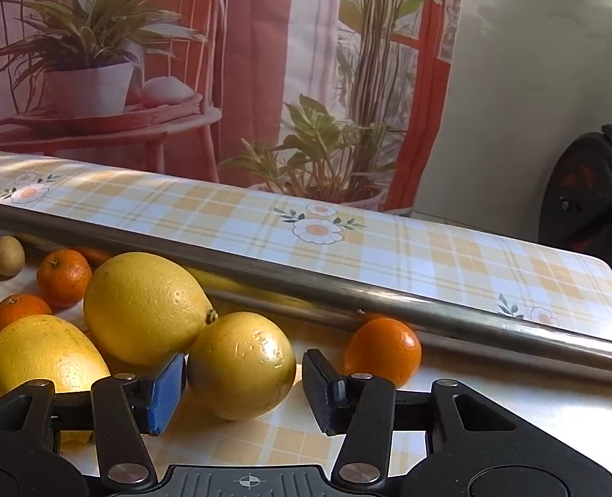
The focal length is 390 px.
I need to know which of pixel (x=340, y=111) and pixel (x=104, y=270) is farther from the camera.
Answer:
pixel (x=340, y=111)
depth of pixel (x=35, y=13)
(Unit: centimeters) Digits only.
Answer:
38.9
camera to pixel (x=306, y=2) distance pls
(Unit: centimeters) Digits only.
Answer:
56.4
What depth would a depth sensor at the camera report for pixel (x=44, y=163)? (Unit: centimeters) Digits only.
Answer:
35.3
